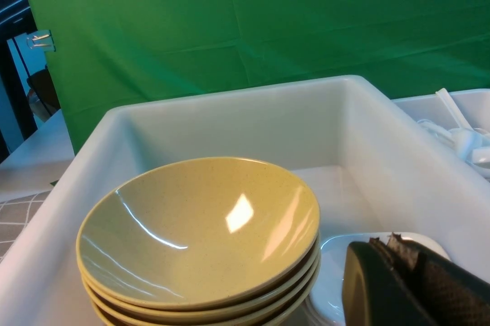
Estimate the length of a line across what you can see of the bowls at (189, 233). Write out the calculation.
Real size ≈ 19.4 cm
Opposite edges: (77, 239), (318, 228)
Size in the image = sqrt((318 - 77)^2 + (239 - 228)^2) = 241 px
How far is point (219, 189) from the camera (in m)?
0.432
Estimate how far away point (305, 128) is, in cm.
65.8
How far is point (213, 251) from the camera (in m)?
0.409
